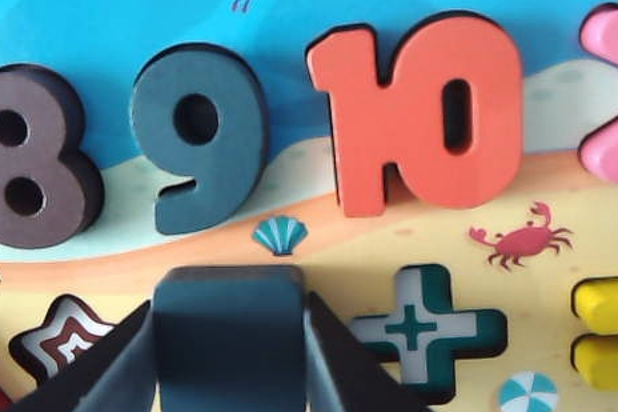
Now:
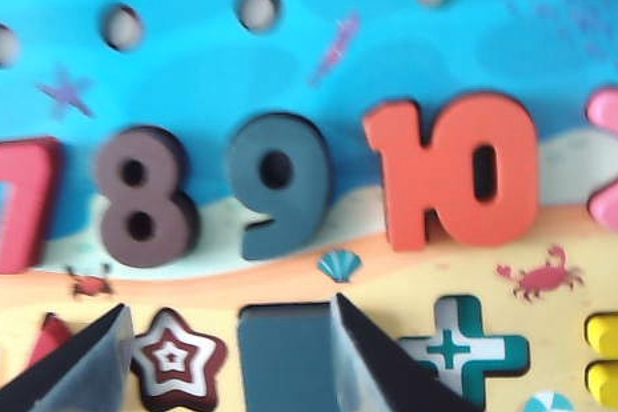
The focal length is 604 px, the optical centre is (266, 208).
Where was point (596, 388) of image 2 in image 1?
[583, 366]
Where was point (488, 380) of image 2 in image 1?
[457, 362]
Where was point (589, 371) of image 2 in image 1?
[576, 347]
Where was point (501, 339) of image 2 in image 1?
[473, 314]
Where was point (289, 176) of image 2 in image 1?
[213, 127]
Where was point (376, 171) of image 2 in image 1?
[322, 117]
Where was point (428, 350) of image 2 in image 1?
[386, 329]
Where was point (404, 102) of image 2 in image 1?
[356, 29]
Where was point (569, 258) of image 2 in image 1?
[555, 216]
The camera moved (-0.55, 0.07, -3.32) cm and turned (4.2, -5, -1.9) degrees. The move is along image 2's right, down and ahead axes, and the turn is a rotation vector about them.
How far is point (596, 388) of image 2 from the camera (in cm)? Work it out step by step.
Match in image 1: (583, 366)
Lens distortion: small
Corrected for the turn = (583, 366) rotated by (-4.2, 5, 1.9) degrees = (656, 436)
Parallax in x = 656 − 596 = 60 px
Pixels from centre = 656 − 266 = 390 px
Depth = (focal length × move right − pixels from centre × move ahead) ÷ parallax = (604 × (-0.55) − 390 × (-3.32)) ÷ 60 = (-332.2 − (-1294.8)) ÷ 60 = 962.6 ÷ 60 = 16.0 cm
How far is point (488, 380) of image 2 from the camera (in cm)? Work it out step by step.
Match in image 1: (457, 362)
Lens distortion: small
Corrected for the turn = (457, 362) rotated by (-4.2, 5, 1.9) degrees = (516, 424)
Parallax in y = 424 − 380 = 44 px
Pixels from centre = 424 − 208 = 216 px
Depth = (focal length × move down − pixels from centre × move ahead) ÷ parallax = (604 × 0.07 − 216 × (-3.32)) ÷ 44 = (42.28 − (-717.12)) ÷ 44 = 759.4 ÷ 44 = 17.3 cm
